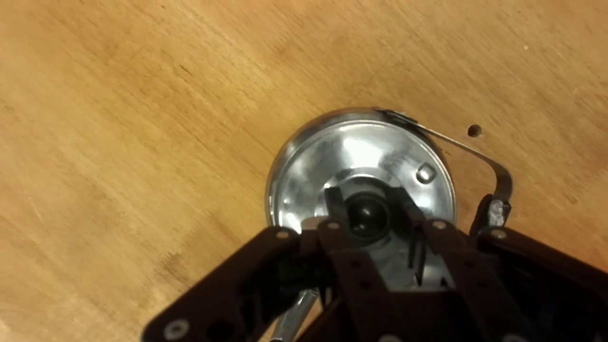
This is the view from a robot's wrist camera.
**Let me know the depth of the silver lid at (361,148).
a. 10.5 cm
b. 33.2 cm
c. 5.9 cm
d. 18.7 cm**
d

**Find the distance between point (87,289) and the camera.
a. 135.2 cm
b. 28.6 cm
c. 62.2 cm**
b

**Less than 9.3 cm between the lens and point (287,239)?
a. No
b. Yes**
a

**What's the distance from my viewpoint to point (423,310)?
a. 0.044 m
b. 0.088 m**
b

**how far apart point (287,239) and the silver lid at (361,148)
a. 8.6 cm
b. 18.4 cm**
a

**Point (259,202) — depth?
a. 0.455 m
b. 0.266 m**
b

